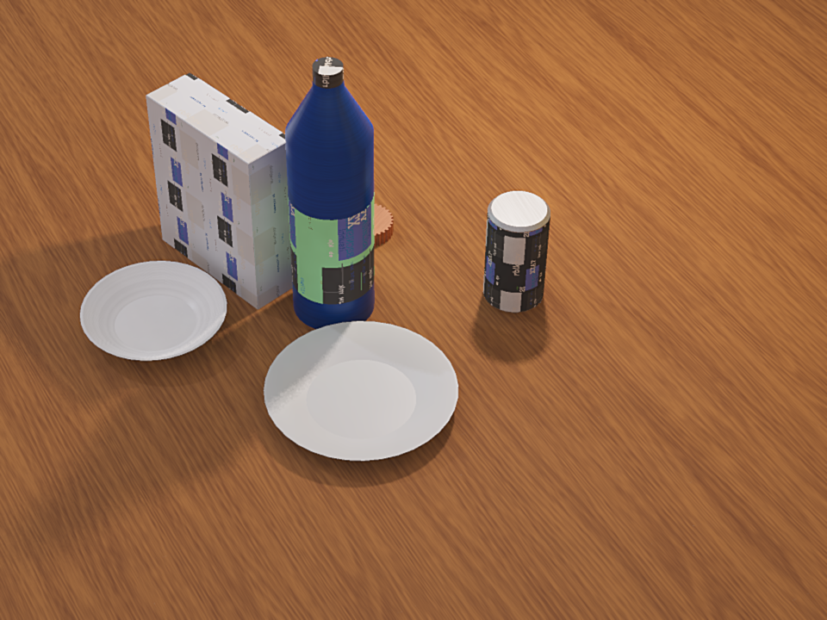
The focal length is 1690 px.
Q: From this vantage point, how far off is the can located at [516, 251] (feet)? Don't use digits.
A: Six feet
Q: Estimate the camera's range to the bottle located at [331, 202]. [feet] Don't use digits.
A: Six feet
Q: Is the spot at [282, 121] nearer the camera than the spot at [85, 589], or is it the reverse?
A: The spot at [85, 589]
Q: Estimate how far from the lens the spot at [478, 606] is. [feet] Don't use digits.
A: Five feet
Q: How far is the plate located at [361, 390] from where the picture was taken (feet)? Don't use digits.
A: Six feet
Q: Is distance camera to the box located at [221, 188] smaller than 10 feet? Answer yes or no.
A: Yes
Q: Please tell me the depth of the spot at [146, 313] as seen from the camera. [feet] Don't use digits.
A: Six feet
